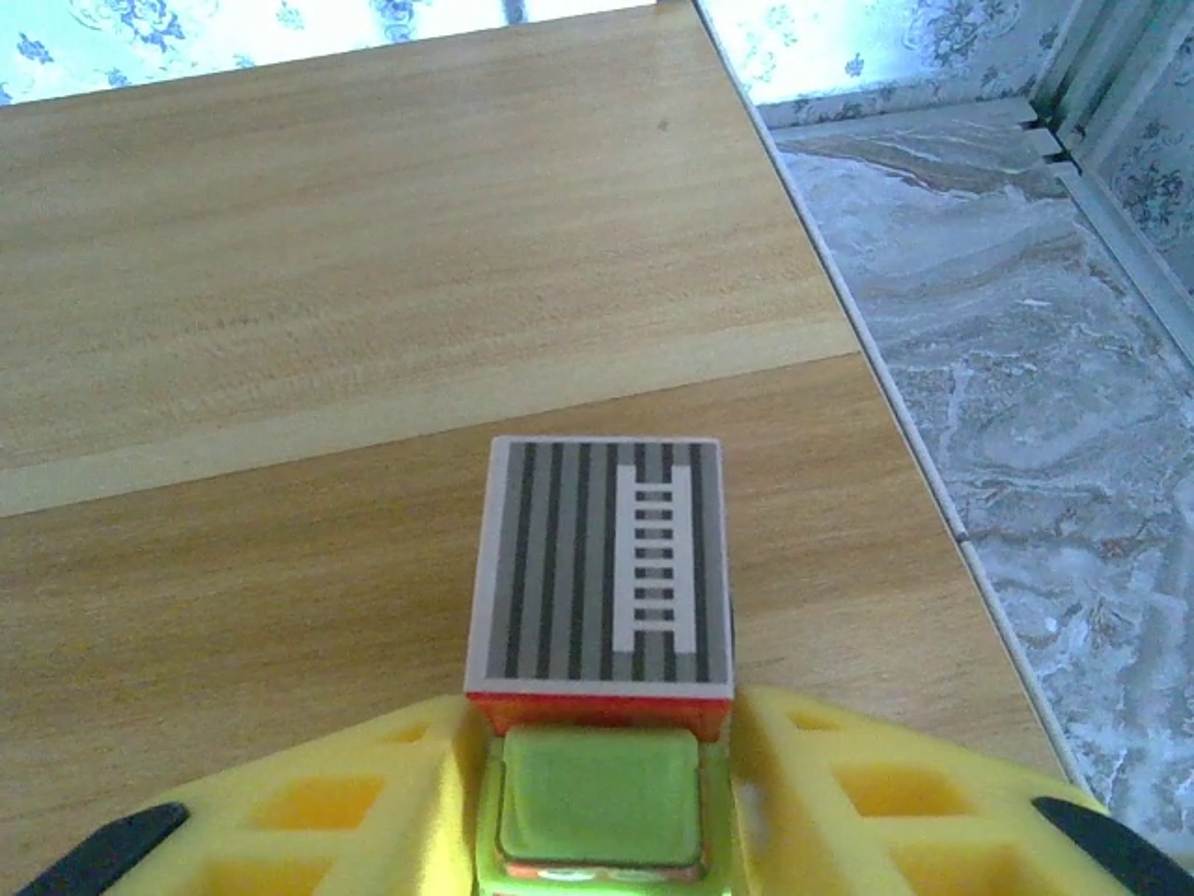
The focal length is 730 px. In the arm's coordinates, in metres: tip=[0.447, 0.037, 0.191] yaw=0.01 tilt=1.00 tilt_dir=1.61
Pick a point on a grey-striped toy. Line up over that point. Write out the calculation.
Grey-striped toy: pixel (597, 560)
Where the gripper would land: (607, 724)
Offset right in the image ~ 0.000 m
Offset up in the image ~ 0.010 m
Image right, in the arm's axes = (cos(yaw), sin(yaw)) = (cos(0.01), sin(0.01)) = (1.000, 0.010)
Image up, in the arm's axes = (-sin(yaw), cos(yaw)) = (-0.010, 1.000)
Move = offset right * image right + offset up * image up = 0.000 * (1.000, 0.010) + 0.010 * (-0.010, 1.000) = (0.000, 0.010) m
New position = tip + move = (0.447, 0.037) + (0.000, 0.010) = (0.447, 0.047) m
Distance to move = sqrt(0.000**2 + 0.010**2) = 0.010 m
Lined up before moving (within 0.02 m)? 0.010 < 0.02, so yes
